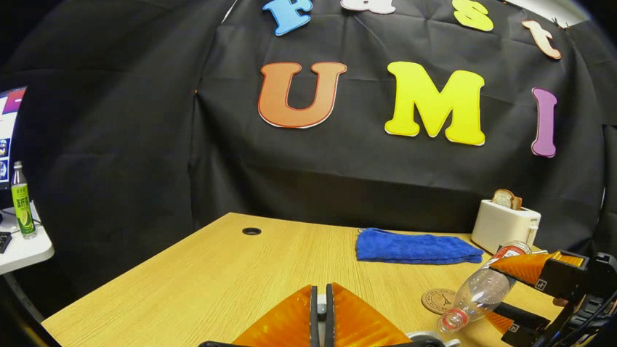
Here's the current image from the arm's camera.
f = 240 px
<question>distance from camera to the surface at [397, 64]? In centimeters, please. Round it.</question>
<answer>66</answer>
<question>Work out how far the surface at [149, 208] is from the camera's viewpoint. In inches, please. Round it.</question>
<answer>26</answer>
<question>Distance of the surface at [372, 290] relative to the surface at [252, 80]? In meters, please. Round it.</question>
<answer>0.83</answer>
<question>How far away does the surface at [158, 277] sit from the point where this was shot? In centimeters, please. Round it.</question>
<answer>31</answer>
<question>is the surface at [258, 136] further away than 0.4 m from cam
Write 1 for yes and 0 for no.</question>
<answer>1</answer>
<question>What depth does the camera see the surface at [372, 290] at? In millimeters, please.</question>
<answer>350</answer>
